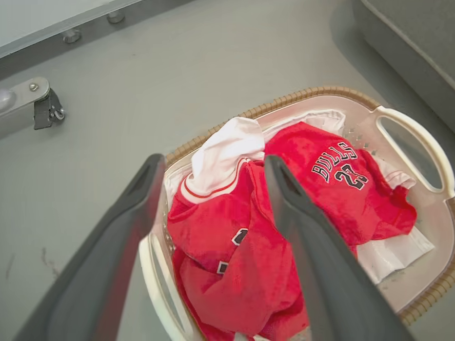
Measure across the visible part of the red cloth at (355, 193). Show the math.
Real size ≈ 16.2 cm
Edge pixels: (294, 124), (393, 235)
Size in the image = √((393 − 294)² + (235 − 124)²) = 149 px
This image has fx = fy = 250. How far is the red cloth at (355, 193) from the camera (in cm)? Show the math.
Distance from the camera = focal length × real size ÷ size in the image = 250 × 16.2 ÷ 149 = 27.2 cm
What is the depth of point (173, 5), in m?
0.578
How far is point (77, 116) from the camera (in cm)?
47.2
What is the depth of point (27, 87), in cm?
41.2
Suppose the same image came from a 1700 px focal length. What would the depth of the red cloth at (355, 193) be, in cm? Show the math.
Distance from the camera = focal length × real size ÷ size in the image = 1700 × 16.2 ÷ 149 = 184.8 cm
